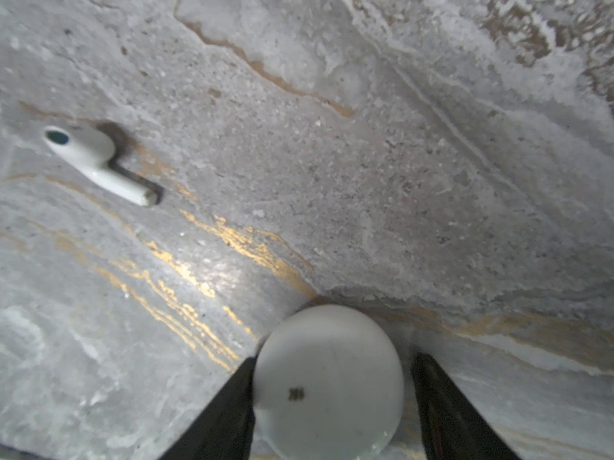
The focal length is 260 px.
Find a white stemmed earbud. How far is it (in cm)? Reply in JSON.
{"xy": [81, 146], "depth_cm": 7.9}
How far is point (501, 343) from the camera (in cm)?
9.7
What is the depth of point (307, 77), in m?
0.090
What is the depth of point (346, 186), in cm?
9.3
